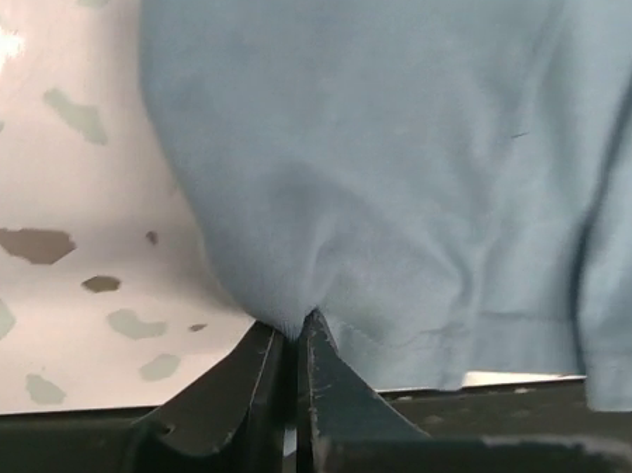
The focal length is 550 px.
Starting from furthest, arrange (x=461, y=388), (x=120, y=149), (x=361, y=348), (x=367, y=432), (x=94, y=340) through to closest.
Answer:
(x=461, y=388) > (x=361, y=348) > (x=94, y=340) > (x=120, y=149) > (x=367, y=432)

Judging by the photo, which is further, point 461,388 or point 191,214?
point 461,388

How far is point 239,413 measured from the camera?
8.0 cm

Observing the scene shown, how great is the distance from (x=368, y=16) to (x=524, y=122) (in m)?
0.069

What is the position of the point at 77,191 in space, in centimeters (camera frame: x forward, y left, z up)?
(14.9, 6.5, 1.2)

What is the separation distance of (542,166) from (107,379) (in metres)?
0.169

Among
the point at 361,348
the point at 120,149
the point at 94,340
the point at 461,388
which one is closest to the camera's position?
the point at 120,149

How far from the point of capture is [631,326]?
0.234 metres

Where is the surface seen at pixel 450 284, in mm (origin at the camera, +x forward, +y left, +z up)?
(202, -50, -18)

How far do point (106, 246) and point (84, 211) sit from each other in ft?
0.041

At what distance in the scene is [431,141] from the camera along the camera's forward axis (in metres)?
0.175

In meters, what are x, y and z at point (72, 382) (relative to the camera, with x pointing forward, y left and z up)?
(0.179, 0.079, -0.048)

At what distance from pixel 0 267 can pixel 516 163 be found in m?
0.166

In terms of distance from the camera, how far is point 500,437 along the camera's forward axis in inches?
10.63

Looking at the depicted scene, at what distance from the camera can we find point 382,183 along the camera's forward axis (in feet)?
0.583

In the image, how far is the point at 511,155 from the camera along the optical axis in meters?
0.188

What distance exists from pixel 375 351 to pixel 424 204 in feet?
0.204

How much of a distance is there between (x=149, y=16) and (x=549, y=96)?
0.130m

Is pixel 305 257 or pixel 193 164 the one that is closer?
pixel 193 164

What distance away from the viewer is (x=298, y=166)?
0.165 metres

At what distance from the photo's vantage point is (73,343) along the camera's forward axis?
0.565 ft

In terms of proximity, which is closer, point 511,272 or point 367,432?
point 367,432

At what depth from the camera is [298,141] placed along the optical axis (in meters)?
0.162
